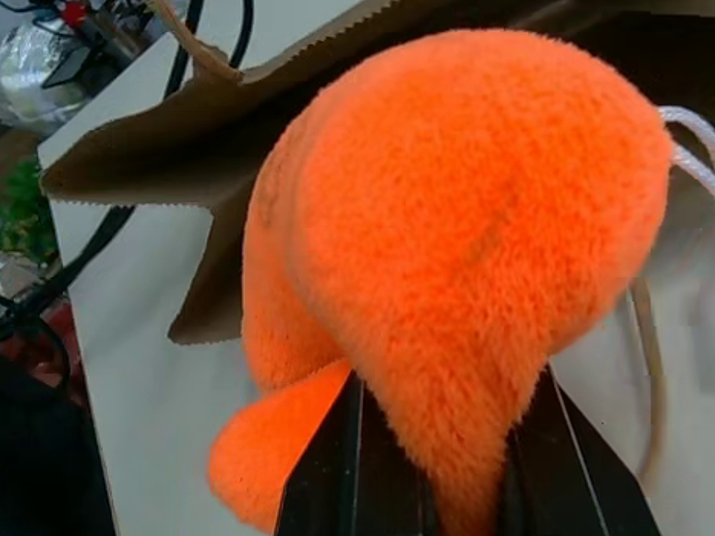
What is the depth value of the spot at pixel <510, 463>? Reply in plain English. The camera depth at the spot at pixel <510, 463> is 5.9 cm.
What distance separates the spot at pixel <430, 161> from the camera? Reply in plain English. The spot at pixel <430, 161> has a depth from the camera of 6.3 cm.
Distance from the spot at pixel <701, 368> to the spot at pixel <510, 463>? Reply in plain English. The direct distance between the spot at pixel <510, 463> and the spot at pixel <701, 368> works out to 12.2 cm.
